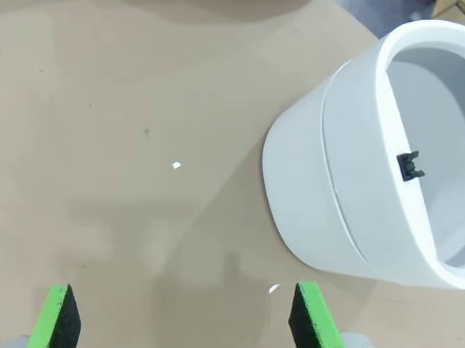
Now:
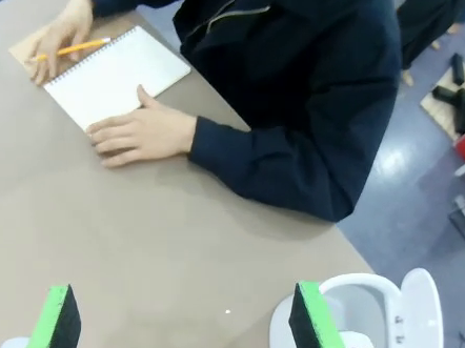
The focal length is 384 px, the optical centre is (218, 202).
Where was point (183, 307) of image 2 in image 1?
[85, 179]
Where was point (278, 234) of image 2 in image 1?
[233, 11]
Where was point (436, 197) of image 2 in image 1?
[389, 16]
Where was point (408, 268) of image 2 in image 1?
hidden
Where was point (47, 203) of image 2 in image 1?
out of view
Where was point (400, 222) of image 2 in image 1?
hidden
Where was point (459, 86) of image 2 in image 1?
out of view
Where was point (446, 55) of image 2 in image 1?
out of view
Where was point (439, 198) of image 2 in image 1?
[393, 17]
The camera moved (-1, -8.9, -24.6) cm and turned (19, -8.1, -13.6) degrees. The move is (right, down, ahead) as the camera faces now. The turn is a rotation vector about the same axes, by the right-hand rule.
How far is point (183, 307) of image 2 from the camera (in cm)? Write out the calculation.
In image 1: (85, 179)
Lens distortion: too large to triangulate
Depth ≈ 49.1 cm
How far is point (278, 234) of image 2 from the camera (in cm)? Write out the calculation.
In image 1: (233, 11)
Lens distortion: too large to triangulate
Depth ≈ 54.8 cm
